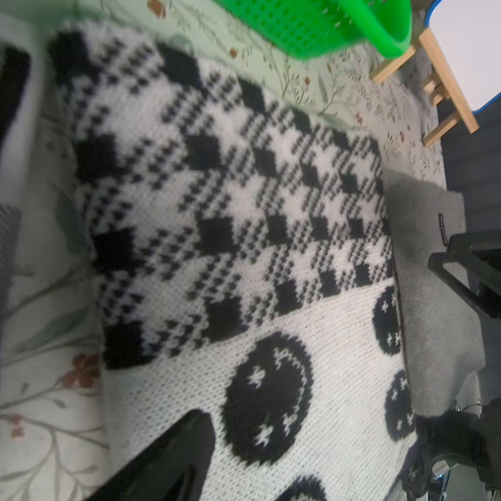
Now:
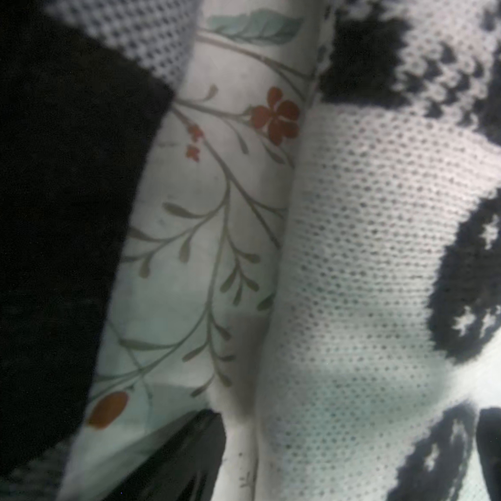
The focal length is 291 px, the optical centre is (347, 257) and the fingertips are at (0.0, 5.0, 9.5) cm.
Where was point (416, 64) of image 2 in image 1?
[153, 338]
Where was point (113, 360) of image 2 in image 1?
out of view
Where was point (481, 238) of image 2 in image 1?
[250, 384]
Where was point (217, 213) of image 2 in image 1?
[48, 458]
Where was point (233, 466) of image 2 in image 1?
out of view
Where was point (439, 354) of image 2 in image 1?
[253, 466]
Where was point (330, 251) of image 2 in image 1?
[137, 452]
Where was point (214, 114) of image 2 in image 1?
[29, 399]
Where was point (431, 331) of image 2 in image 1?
[238, 456]
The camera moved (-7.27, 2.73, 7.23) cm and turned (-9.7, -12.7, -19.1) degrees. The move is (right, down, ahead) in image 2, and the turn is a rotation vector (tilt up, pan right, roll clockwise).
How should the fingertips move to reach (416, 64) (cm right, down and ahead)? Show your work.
Match in image 1: (153, 338)
Lens distortion: small
With the camera's turn undone = (153, 338) rotated by (9.7, 12.7, 19.1) degrees = (231, 233)
Parallax in x = 231 - 416 = -185 px
Pixels from centre = 231 - 347 = -116 px
Depth = (focal length · move right - pixels from centre · move ahead) / parallax = (291 · (-7.27) - (-116) · 7.23) / (-185) = (-2115.57 - (-838.68)) / (-185) = -1276.89 / (-185) = 6.9 cm
Right of the camera ≈ 1.6 cm
Down from the camera ≈ -4.3 cm
Offset = (right, down, depth) - fingertips = (1.6, -4.3, 6.9) - (0.0, 5.0, 9.5) = (1.6, -9.3, -2.6) cm
Would the fingertips close on that exact spot? no
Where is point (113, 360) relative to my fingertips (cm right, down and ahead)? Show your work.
Match in image 1: out of view, so can't triangulate
Depth ≈ 7.8 cm
Right of the camera ≈ -6.2 cm
Down from the camera ≈ 2.6 cm
Offset = (right, down, depth) - fingertips = (-6.2, 2.6, 7.8) - (0.0, 5.0, 9.5) = (-6.2, -2.4, -1.7) cm
Would the fingertips close on that exact spot? no
